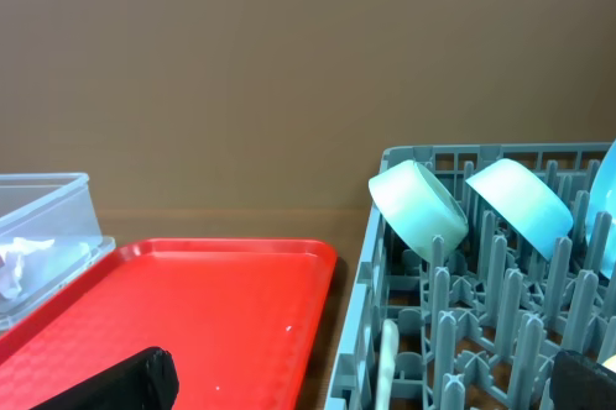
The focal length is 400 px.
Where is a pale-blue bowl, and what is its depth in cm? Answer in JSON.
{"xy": [521, 203], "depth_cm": 36.8}
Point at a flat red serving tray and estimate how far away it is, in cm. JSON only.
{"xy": [204, 308], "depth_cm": 42.2}
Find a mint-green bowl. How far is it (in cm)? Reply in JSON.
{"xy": [417, 206], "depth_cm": 37.1}
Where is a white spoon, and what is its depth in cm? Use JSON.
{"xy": [387, 369], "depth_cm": 29.9}
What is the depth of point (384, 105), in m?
0.569
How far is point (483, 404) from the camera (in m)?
0.291
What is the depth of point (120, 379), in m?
0.075
